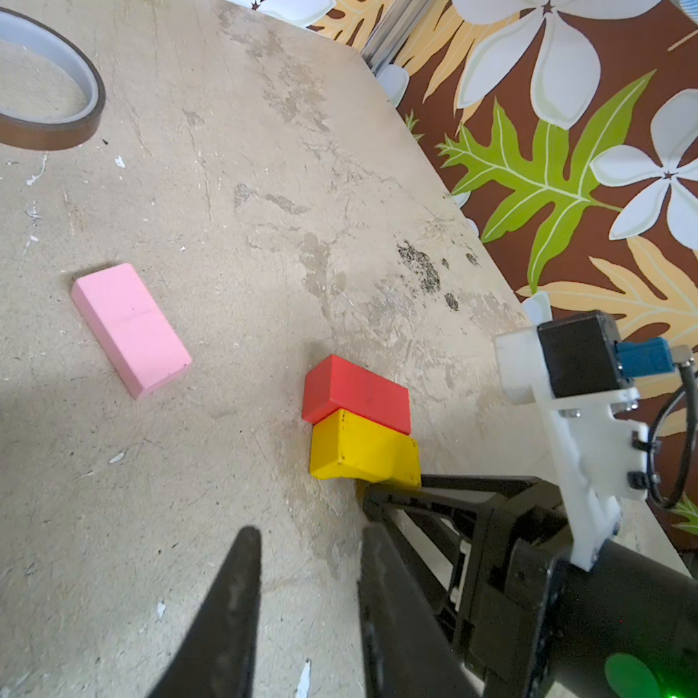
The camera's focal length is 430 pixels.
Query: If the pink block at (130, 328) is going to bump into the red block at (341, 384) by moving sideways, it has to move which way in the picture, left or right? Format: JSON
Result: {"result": "right"}
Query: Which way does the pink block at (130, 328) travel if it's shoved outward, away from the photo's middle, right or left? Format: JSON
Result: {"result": "left"}
